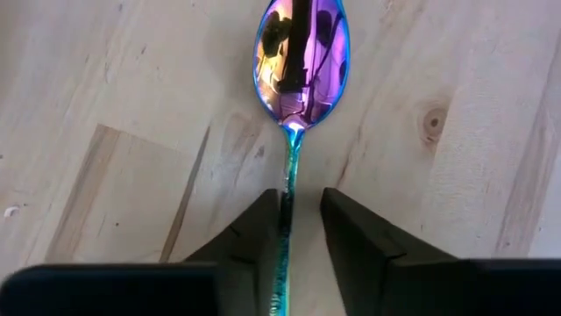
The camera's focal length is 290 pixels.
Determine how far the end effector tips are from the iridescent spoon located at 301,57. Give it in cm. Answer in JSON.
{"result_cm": 5.3}

